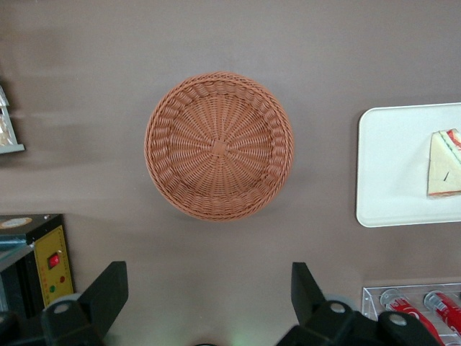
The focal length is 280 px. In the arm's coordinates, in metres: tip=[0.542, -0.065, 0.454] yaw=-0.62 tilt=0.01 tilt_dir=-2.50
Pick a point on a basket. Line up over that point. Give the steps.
Basket: pixel (218, 142)
Spot straight below the gripper: (226, 165)
Offset right in the picture ≈ -0.015 m
Offset up in the picture ≈ 0.048 m
Picture right, in the arm's axes = (cos(yaw), sin(yaw)) = (cos(-0.62), sin(-0.62)) = (0.814, -0.581)
Picture up, in the arm's axes = (-sin(yaw), cos(yaw)) = (0.581, 0.814)
Move = offset right * picture right + offset up * picture up = -0.015 * (0.814, -0.581) + 0.048 * (0.581, 0.814) = (0.016, 0.048) m
Goal = tip + move = (0.542, -0.065) + (0.016, 0.048) = (0.558, -0.017) m
Distance to move = sqrt(0.016^2 + 0.048^2) = 0.051 m
Lined up before the move (within 0.02 m)? 0.051 >= 0.02, so no
